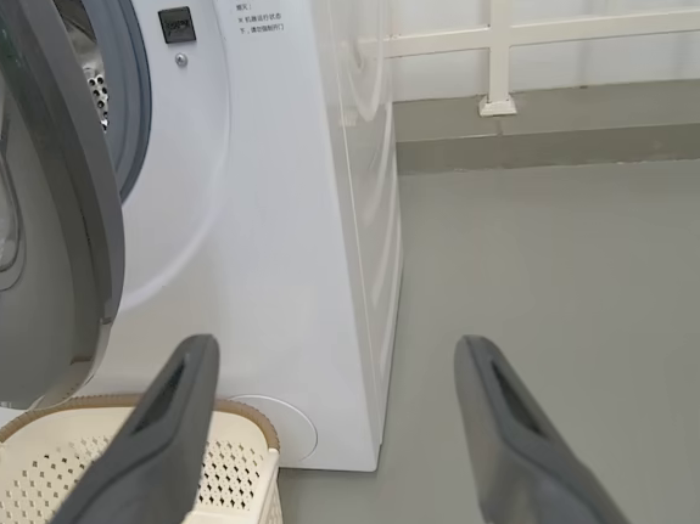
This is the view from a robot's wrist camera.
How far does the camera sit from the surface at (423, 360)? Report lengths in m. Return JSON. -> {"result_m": 0.806}
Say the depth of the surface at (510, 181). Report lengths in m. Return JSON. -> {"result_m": 1.226}
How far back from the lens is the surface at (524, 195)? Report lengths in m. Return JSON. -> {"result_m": 1.173}
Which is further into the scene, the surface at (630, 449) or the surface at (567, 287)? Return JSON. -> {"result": "surface at (567, 287)"}
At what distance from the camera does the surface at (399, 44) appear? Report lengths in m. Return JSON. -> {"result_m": 1.351}
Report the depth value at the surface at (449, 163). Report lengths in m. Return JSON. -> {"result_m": 1.294}
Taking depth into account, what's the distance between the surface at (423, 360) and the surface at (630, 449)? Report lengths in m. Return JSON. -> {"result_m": 0.267}
